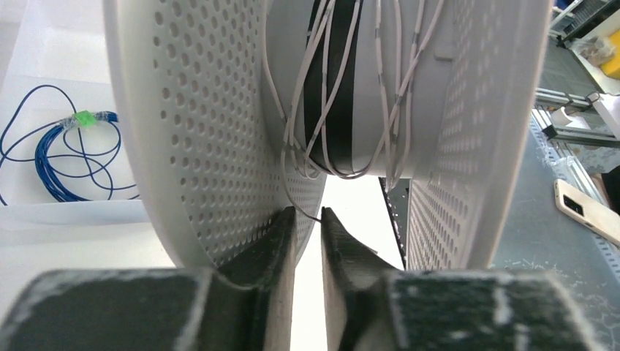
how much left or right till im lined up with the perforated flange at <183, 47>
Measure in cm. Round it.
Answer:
Left by 3 cm.
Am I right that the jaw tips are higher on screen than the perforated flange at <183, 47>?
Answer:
No.
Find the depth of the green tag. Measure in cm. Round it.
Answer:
36 cm.
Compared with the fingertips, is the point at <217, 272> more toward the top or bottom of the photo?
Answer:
Bottom.
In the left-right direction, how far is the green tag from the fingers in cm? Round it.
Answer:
Left by 26 cm.
